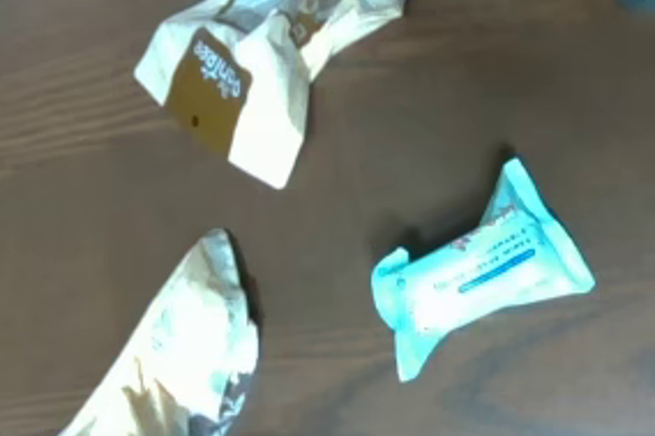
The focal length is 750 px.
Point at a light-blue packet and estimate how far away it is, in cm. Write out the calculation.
Location: (515, 264)
Edge pixels: (378, 311), (556, 222)
Size in the image = sqrt((556 - 378)**2 + (311 - 222)**2) = 199 px
Actual size ~ 11.4 cm
Distance = focal length * actual size / size in the image = 750 * 11.4 / 199 = 43.0 cm
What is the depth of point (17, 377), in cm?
51.5
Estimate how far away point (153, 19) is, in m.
0.548
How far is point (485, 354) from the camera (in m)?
0.449
